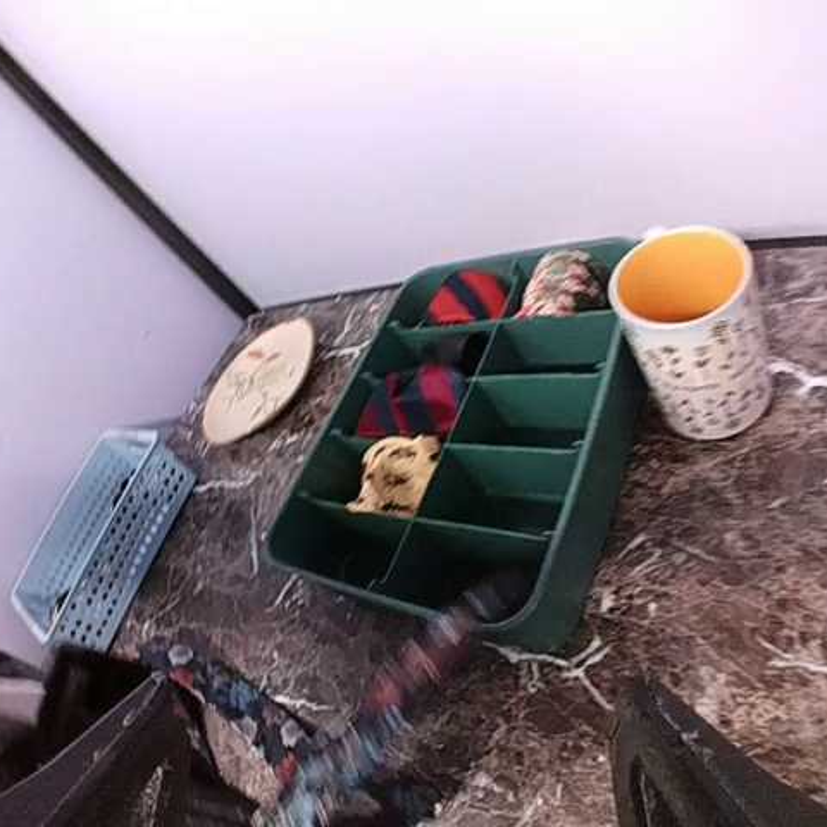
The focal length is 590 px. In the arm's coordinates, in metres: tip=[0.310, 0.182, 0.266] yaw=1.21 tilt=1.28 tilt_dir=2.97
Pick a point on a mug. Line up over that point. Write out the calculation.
Mug: at (683, 292)
Spot straight below the gripper: (659, 796)
Gap right in the image: about 0.109 m
Gap up in the image: about 0.276 m
Image right, in the arm's axes = (cos(yaw), sin(yaw)) = (cos(1.21), sin(1.21)) = (0.353, 0.936)
Image up, in the arm's axes = (-sin(yaw), cos(yaw)) = (-0.936, 0.353)
Move = gap right * image right + gap up * image up = 0.109 * (0.353, 0.936) + 0.276 * (-0.936, 0.353) = (-0.220, 0.199) m
New position = tip + move = (0.310, 0.182) + (-0.220, 0.199) = (0.090, 0.381) m
Length of the move = sqrt((-0.220)^2 + 0.199^2) = 0.297 m
Lined up to begin with (within 0.02 m)? 0.297 >= 0.02, so no
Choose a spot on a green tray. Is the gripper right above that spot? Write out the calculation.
Green tray: at (526, 483)
Spot straight below the gripper: (659, 796)
Gap right in the image: about -0.043 m
Gap up in the image: about 0.222 m
Image right, in the arm's axes = (cos(yaw), sin(yaw)) = (cos(1.21), sin(1.21)) = (0.353, 0.936)
Image up, in the arm's axes = (-sin(yaw), cos(yaw)) = (-0.936, 0.353)
Move = gap right * image right + gap up * image up = -0.043 * (0.353, 0.936) + 0.222 * (-0.936, 0.353) = (-0.223, 0.038) m
New position = tip + move = (0.310, 0.182) + (-0.223, 0.038) = (0.087, 0.220) m
Length of the move = sqrt((-0.223)^2 + 0.038^2) = 0.226 m
Lined up (within 0.02 m)? 0.226 >= 0.02, so no
